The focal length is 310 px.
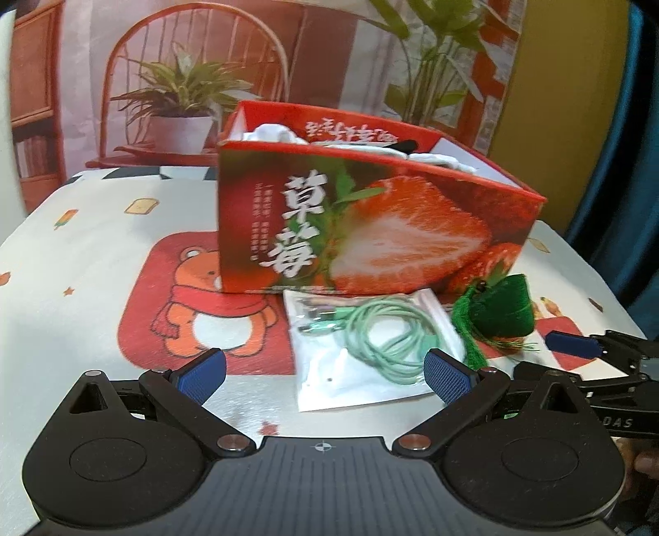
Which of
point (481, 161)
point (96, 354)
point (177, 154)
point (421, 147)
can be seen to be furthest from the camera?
point (177, 154)

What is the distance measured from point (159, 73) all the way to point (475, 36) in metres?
0.65

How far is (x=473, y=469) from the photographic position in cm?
4.7

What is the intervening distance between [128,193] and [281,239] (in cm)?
28.9

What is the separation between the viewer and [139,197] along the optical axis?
34.9 cm

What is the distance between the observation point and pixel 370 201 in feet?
0.68

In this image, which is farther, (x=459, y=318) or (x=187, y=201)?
(x=187, y=201)

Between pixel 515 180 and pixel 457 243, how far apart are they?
0.12 metres

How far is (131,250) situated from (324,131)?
272 millimetres

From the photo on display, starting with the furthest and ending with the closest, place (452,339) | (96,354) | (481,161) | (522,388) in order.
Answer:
(481,161) > (452,339) > (96,354) > (522,388)

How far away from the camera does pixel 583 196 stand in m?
0.53

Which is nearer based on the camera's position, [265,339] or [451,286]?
[265,339]

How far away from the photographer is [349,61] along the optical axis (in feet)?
1.60

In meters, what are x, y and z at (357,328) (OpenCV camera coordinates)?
(0.024, 0.039, 0.227)

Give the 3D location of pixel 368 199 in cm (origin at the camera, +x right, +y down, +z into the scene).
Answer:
(3.0, -5.3, 20.8)

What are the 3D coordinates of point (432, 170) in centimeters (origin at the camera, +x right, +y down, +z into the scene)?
(7.7, -7.6, 20.1)

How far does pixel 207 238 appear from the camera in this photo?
0.30 metres

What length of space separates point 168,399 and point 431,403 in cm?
17.7

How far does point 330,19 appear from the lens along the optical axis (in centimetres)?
42.5

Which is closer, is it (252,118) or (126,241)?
(126,241)

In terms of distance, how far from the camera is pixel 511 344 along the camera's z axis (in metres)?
0.25

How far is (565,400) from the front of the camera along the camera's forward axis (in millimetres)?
66

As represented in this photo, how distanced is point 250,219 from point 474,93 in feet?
2.05
